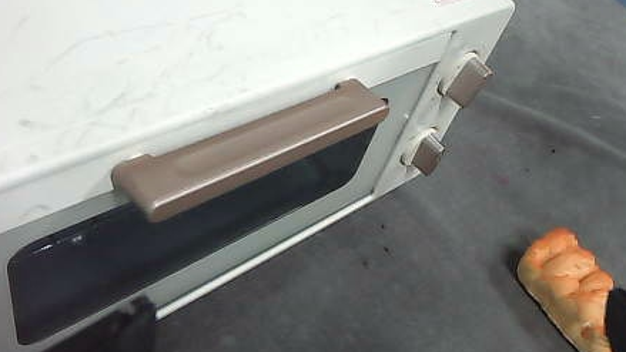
> If the hand keeps moving straight where it points, how far until the fingertips are level with the bread at (561, 275)? Use a full sentence.
The forward offset of the bread at (561, 275) from the gripper's fingertips along the tool axis is 34.1 cm.
> Which way must you shift to be aligned with the bread at (561, 275): left or right? Tell me briefly.
The bread at (561, 275) lies to the gripper's right.
